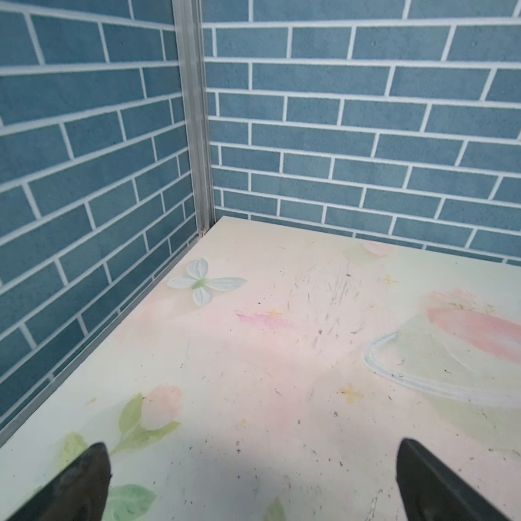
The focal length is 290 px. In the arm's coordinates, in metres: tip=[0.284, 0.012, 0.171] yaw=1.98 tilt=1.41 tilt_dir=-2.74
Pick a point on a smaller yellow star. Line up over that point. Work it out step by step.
Smaller yellow star: pixel (349, 391)
Where the gripper would land: below the picture
Error right in the picture: about 0.112 m
Error up in the picture: about 0.139 m
Picture right, in the arm's axes = (cos(yaw), sin(yaw)) = (cos(1.98), sin(1.98)) = (-0.398, 0.917)
Picture up, in the arm's axes = (-sin(yaw), cos(yaw)) = (-0.917, -0.398)
Move = error right * picture right + error up * picture up = 0.112 * (-0.398, 0.917) + 0.139 * (-0.917, -0.398) = (-0.172, 0.047) m
Goal = tip + move = (0.284, 0.012) + (-0.172, 0.047) = (0.112, 0.059) m
Length of the move = sqrt((-0.172)^2 + 0.047^2) = 0.178 m
Lined up before moving (within 0.02 m)? 0.178 >= 0.02, so no
